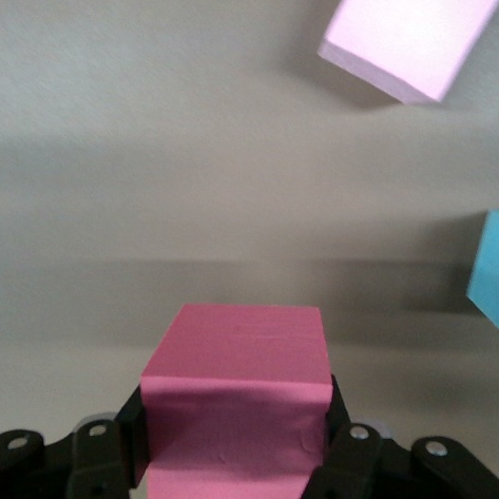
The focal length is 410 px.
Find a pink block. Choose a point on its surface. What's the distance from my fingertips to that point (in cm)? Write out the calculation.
Where the fingertips would meet: pixel (240, 404), depth: about 16.4 cm
Pink block: pixel (237, 388), depth: about 12.4 cm
Ahead = object depth - fingertip depth = 12.4 - 16.4 = -4.0 cm
Right of the fingertips: about 0.2 cm
Down from the fingertips: about -2.0 cm
Straight-line distance = sqrt(ahead^2 + right^2 + down^2) = sqrt((-4.0)^2 + 0.2^2 + (-2.0)^2) = 4.5 cm
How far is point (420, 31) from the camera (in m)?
0.176
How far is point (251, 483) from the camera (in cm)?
13.3
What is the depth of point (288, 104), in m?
0.247
